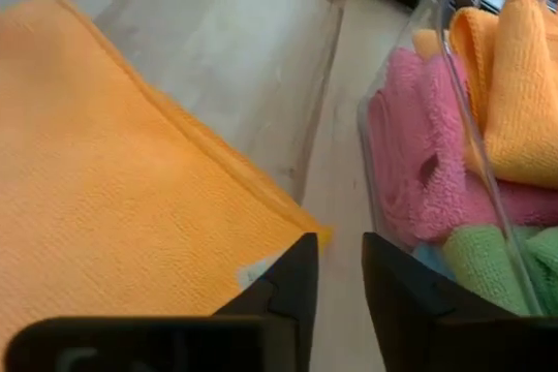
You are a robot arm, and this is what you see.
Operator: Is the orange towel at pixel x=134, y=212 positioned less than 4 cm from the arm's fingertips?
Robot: No.
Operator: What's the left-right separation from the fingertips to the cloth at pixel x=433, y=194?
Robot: Probably 4.4 cm right.
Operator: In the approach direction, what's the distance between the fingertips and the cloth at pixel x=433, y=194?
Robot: The cloth at pixel x=433, y=194: 4.5 cm.
